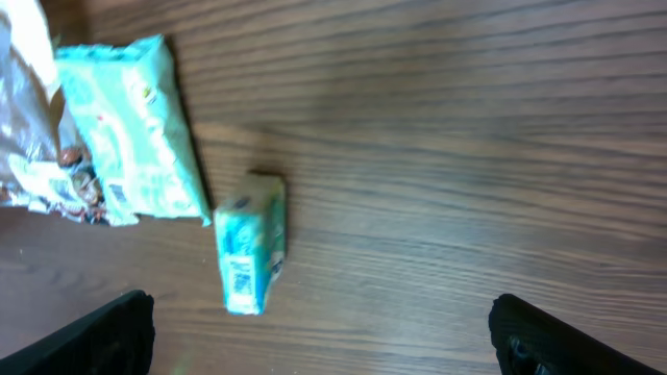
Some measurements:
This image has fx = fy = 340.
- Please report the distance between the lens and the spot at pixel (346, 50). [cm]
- 17.4cm
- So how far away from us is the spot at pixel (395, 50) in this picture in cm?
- 16.8cm
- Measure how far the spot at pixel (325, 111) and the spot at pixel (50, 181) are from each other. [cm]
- 20.3cm
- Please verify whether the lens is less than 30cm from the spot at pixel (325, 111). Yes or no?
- yes
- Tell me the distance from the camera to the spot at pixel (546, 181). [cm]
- 17.7cm
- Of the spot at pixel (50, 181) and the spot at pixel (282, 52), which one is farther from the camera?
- the spot at pixel (50, 181)
